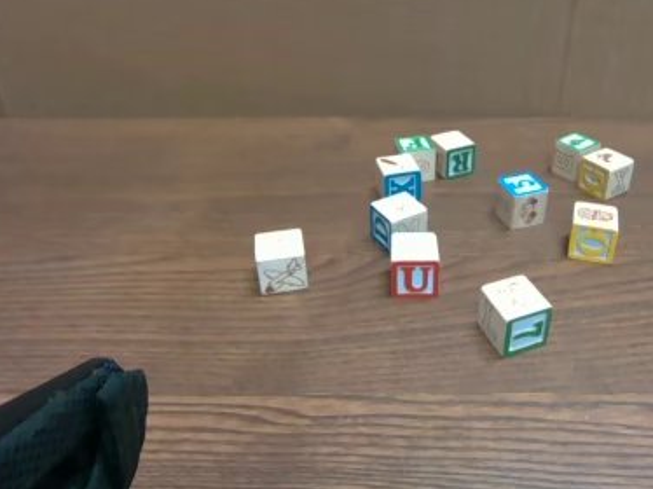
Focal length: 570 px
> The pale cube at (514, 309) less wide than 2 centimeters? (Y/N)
N
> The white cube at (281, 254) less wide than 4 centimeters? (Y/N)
Y
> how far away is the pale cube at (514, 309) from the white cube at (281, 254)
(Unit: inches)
Somewhere around 5.8 inches.
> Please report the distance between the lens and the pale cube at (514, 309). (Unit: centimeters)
Approximately 31.2 centimeters.
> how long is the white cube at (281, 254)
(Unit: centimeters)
About 4.1 centimeters, I think.
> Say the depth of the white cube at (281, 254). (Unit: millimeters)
Close to 357 millimeters.
